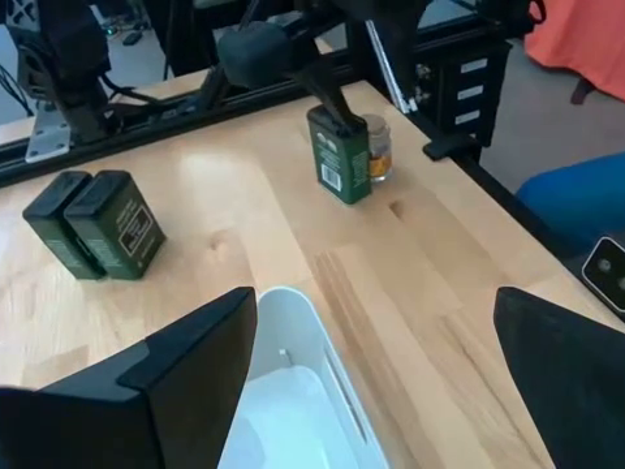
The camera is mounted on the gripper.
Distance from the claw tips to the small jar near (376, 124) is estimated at 32 centimetres.
